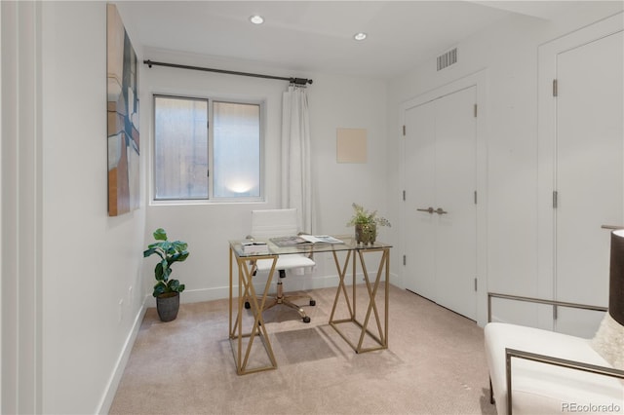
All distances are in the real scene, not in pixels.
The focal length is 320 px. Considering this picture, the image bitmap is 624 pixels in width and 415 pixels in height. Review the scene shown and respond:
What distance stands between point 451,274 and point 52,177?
3.33 metres

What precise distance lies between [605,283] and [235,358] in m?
2.58

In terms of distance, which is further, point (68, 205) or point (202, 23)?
point (202, 23)

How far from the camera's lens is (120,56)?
6.76 feet

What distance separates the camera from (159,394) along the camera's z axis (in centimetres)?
195

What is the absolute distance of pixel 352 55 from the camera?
3469mm

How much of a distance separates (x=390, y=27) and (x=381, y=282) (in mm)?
3005

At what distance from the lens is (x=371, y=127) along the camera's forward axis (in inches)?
167

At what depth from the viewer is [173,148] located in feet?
11.9

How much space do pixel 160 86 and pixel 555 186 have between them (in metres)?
3.74

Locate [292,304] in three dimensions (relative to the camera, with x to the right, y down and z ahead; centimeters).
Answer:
(-19, 98, 319)

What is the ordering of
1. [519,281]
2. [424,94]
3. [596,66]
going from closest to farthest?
1. [596,66]
2. [519,281]
3. [424,94]

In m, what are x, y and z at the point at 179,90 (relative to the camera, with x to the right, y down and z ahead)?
(-1.44, -1.28, 3.46)

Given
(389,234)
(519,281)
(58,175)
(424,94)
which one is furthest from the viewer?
(389,234)

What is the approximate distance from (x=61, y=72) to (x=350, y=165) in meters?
3.30

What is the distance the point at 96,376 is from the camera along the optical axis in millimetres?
1619

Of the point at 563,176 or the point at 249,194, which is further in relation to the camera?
the point at 249,194

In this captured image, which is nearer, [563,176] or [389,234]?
[563,176]

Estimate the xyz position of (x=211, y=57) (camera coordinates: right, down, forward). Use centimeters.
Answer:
(-111, -165, 350)

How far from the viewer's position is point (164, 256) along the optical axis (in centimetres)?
323

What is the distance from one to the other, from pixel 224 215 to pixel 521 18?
331 centimetres

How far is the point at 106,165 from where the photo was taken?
1828mm

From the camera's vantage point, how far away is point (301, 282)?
3.98 meters
